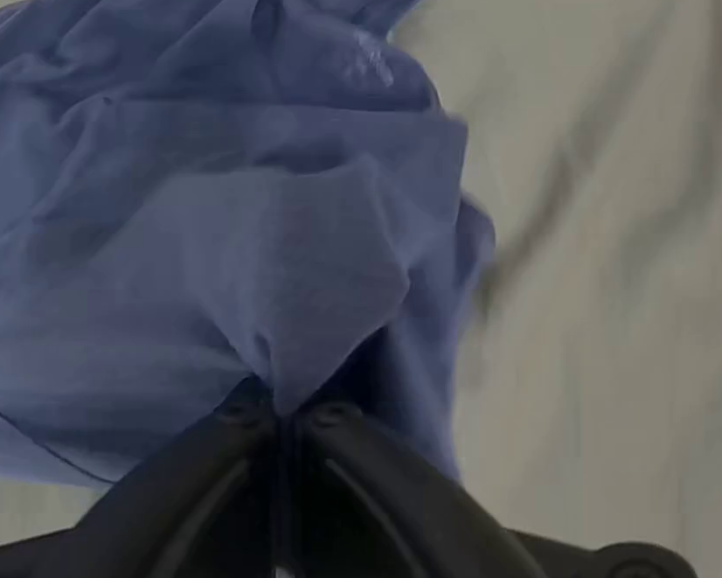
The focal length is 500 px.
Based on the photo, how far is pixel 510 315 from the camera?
17.5cm

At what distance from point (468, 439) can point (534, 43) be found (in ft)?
0.544

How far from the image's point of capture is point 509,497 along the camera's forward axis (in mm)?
163

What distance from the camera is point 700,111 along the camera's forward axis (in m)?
0.184

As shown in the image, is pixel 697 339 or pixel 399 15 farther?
pixel 399 15

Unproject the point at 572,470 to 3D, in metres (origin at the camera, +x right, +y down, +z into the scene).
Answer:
(0.075, 0.066, 0.163)

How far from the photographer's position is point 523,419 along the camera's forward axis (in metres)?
0.168

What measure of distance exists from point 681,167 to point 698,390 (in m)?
0.089

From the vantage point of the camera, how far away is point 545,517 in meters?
0.161

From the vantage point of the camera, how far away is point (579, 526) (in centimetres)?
15.9

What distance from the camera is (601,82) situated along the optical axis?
19.0cm

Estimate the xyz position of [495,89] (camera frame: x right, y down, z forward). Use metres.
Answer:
(0.059, -0.081, 0.193)

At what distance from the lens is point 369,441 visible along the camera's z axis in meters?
0.086

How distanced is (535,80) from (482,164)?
4.8 cm

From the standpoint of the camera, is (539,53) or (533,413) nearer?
(533,413)

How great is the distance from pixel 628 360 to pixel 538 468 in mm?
49

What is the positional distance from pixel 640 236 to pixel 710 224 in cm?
3.6

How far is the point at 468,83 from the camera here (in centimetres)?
19.5

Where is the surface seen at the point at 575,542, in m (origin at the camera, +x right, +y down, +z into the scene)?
(0.078, 0.093, 0.158)

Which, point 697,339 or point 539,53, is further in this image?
point 539,53

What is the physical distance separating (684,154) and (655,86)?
34 millimetres
